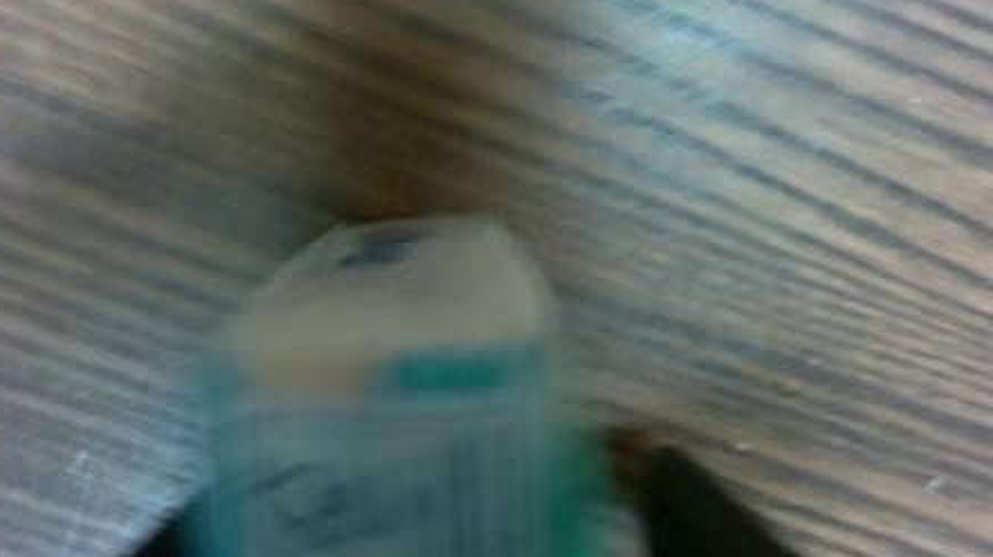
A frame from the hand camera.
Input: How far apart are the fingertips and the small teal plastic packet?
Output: 3 centimetres
